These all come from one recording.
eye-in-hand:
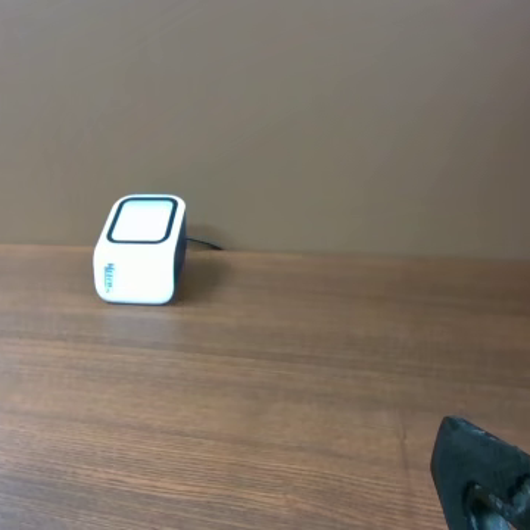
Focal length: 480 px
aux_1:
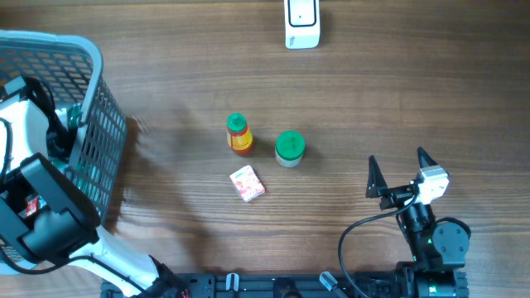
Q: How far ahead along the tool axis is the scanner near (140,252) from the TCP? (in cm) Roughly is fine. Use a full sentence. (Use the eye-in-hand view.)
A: Along where the gripper points, the separation between its tips and the scanner near (140,252) is 40 cm.
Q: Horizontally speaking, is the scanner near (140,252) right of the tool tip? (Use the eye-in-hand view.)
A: No
